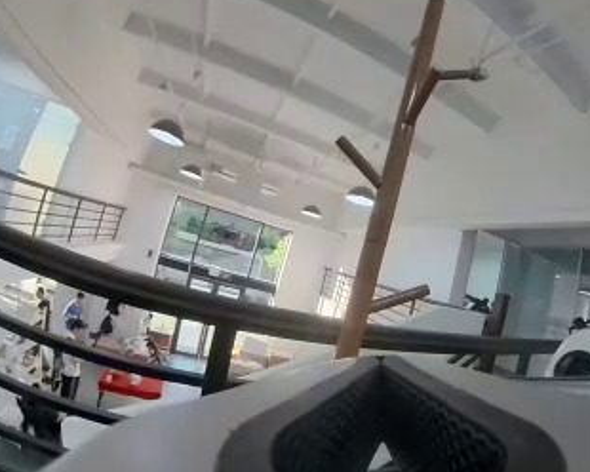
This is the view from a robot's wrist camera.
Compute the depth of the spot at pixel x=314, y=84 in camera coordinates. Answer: 4.06 m
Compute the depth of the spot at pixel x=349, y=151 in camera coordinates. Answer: 0.38 m
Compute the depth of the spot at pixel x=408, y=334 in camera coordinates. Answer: 0.91 m
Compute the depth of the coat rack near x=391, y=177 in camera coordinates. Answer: 0.37 m
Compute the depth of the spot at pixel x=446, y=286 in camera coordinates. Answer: 3.92 m
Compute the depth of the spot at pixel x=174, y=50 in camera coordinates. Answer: 3.85 m
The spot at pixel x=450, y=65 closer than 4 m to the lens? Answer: yes
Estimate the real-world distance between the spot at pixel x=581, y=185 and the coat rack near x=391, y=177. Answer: 3.36 m
